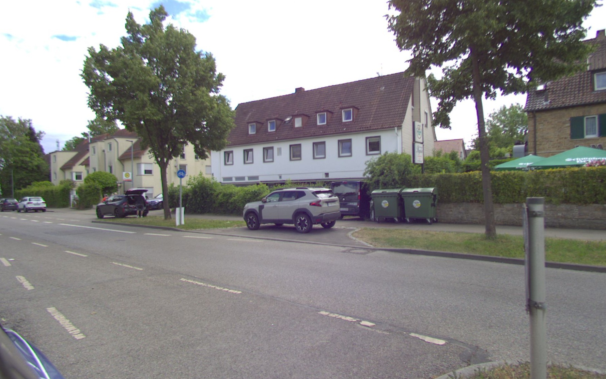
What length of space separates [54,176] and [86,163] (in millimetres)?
11970

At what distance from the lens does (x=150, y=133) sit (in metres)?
19.4

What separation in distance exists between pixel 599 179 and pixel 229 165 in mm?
30190

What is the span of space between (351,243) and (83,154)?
5798 centimetres

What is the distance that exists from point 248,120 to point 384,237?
95.3 ft

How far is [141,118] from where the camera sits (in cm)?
1529

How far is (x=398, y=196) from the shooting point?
1419cm

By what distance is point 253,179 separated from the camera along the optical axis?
33875mm

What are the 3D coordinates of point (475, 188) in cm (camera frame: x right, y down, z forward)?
(667, -5, 1310)

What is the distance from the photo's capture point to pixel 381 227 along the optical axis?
44.4 feet

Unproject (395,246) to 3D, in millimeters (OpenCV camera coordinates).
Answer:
(2539, 1520, 9277)

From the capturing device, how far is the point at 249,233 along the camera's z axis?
43.4 feet

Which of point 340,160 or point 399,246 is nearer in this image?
point 399,246

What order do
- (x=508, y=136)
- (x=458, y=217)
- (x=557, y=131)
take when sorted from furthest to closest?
(x=508, y=136) → (x=557, y=131) → (x=458, y=217)

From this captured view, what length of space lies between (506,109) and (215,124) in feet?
178

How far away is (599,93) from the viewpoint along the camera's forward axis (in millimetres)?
21268

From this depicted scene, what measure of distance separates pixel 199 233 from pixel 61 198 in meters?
37.4

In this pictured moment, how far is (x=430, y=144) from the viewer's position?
1272 inches

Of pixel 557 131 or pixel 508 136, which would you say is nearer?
pixel 557 131

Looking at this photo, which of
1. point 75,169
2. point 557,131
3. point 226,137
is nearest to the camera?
point 226,137

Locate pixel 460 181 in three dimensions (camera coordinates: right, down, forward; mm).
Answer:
(6299, -316, 13526)

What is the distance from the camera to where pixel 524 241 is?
867 centimetres
